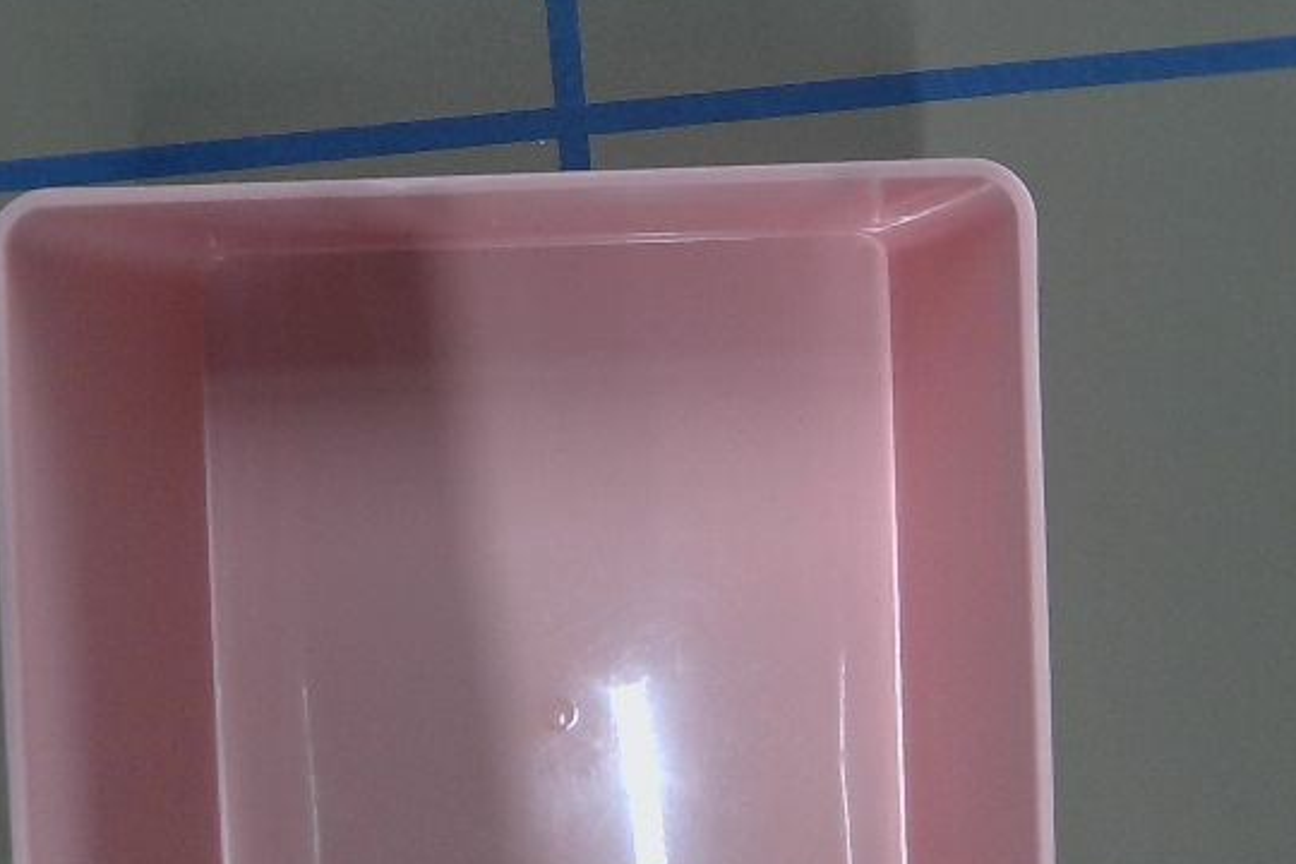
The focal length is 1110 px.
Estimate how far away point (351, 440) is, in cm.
35.6
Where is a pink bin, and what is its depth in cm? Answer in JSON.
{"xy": [534, 531], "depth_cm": 35.5}
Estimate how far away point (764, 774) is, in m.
0.35
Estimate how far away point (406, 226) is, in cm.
31.4
